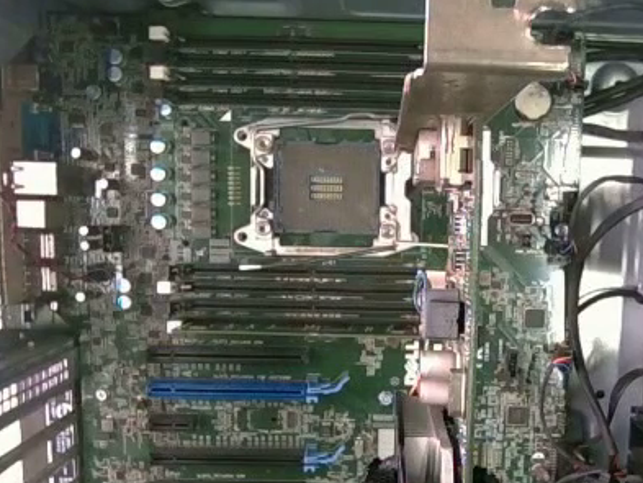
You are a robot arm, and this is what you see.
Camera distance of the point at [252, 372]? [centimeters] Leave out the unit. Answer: 37.5
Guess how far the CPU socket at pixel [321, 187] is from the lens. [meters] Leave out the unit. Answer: 0.366
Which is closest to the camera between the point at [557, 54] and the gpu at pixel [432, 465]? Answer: point at [557, 54]
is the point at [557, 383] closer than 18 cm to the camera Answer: No.
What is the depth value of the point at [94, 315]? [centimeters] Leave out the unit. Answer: 38.4
